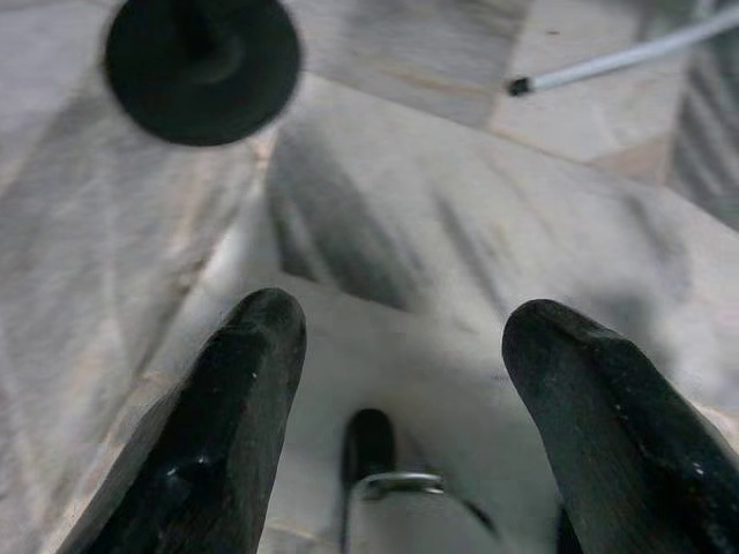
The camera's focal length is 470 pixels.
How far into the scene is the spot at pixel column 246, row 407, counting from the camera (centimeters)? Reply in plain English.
That's 6.1 cm.
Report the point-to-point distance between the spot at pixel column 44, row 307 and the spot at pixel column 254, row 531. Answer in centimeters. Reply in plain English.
The distance is about 70.4 cm.
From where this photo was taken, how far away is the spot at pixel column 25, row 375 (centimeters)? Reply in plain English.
Depth: 61.3 cm.
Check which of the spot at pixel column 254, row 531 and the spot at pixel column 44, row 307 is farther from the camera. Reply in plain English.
The spot at pixel column 44, row 307 is deeper.
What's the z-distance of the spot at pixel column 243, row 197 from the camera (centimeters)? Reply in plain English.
68.3 cm, roughly.
